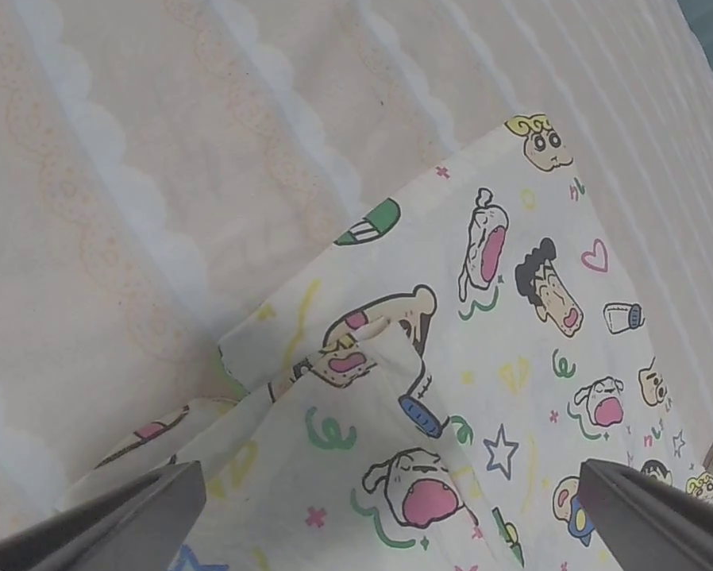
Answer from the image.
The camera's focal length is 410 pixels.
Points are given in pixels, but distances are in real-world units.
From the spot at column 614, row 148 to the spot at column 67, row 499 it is 430 mm.
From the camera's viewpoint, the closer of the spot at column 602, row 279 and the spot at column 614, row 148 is the spot at column 602, row 279.
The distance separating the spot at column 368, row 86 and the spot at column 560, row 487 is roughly 247 mm.
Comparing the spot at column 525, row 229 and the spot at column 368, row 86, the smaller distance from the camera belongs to the spot at column 368, row 86.
